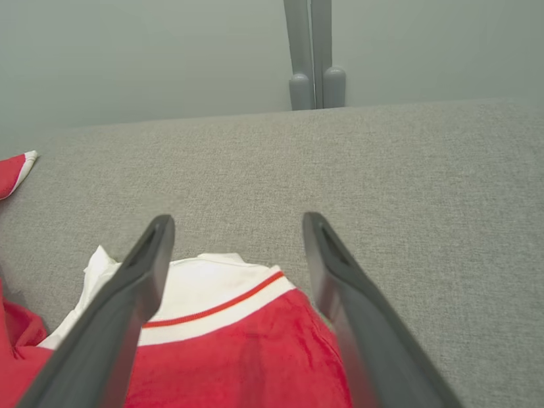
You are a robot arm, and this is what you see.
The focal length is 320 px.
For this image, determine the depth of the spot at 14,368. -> 18.9 cm
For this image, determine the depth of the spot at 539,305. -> 22.0 cm
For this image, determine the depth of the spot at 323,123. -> 36.7 cm
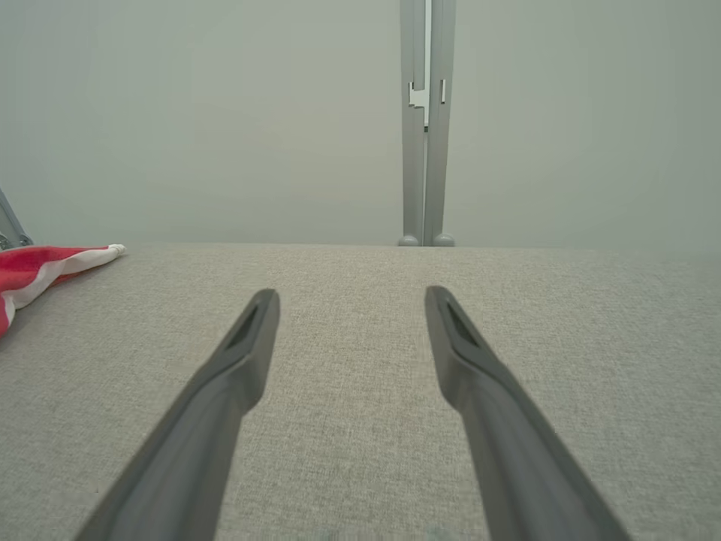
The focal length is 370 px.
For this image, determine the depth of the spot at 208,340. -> 27.4 cm
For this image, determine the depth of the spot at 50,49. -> 64.1 cm
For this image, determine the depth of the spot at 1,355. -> 27.1 cm
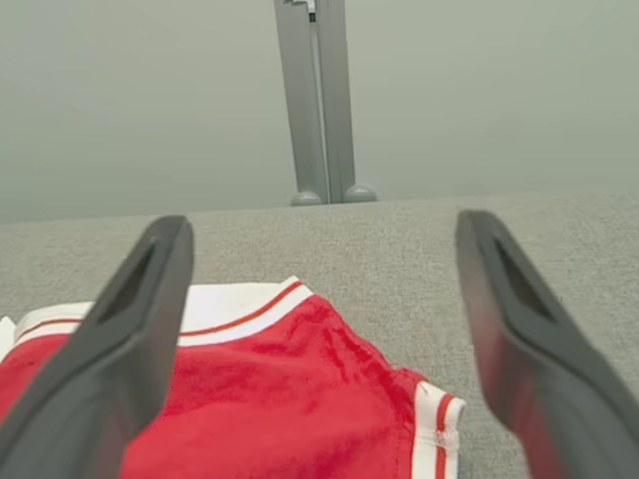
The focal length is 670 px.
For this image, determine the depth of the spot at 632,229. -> 43.7 cm
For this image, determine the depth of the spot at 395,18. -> 72.2 cm
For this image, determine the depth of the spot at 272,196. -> 82.8 cm
